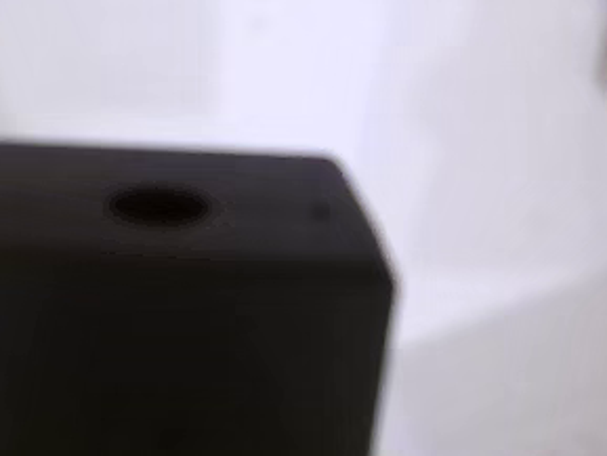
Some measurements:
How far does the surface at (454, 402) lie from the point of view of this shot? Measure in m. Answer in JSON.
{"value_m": 0.15}

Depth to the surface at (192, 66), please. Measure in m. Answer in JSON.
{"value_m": 0.13}

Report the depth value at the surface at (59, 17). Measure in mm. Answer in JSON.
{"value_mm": 131}

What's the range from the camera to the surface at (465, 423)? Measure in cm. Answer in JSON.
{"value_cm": 15}

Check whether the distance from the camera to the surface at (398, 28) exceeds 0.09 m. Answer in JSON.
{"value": true}

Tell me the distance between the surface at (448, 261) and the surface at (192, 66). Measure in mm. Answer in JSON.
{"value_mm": 25}

